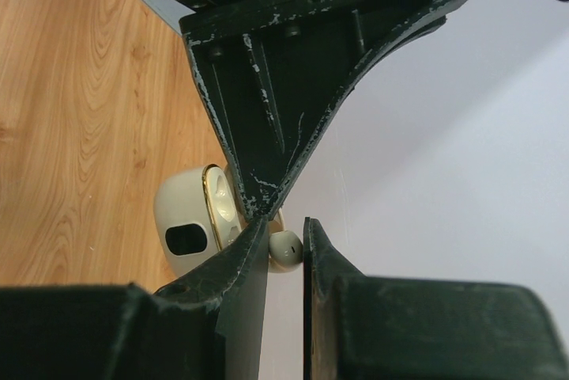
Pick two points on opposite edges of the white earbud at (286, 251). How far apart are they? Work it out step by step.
Real size ≈ 1.6 cm
Edges: (286, 230), (286, 270)
Apparent size = 270 - 230 = 40 px
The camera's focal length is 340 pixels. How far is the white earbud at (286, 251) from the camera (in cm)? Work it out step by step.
Distance from the camera = focal length · real size / apparent size = 340 · 1.6 / 40 = 13.6 cm
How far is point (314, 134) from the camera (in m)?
0.135
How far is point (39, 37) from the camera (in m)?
0.405
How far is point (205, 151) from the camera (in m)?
0.658
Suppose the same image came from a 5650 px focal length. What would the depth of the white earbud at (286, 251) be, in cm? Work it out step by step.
Distance from the camera = focal length · real size / apparent size = 5650 · 1.6 / 40 = 226.0 cm
